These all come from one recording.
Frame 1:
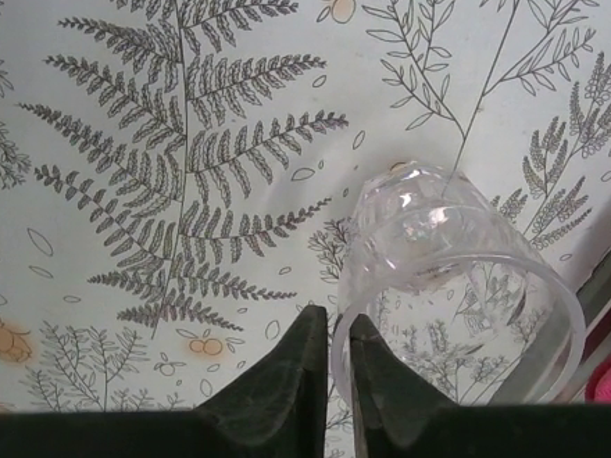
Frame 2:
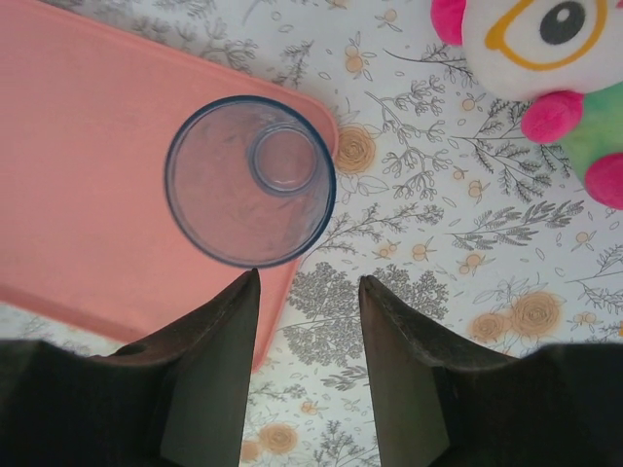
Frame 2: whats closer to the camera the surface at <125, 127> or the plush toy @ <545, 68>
plush toy @ <545, 68>

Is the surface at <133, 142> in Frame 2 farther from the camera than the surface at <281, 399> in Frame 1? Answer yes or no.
yes

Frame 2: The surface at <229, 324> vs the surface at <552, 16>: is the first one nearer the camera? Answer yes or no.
yes

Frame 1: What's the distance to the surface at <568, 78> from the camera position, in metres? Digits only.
0.169

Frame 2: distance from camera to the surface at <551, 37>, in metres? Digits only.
0.213

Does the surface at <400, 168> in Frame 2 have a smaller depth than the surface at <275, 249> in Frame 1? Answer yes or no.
no

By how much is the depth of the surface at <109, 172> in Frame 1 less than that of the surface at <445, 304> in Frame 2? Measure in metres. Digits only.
0.157

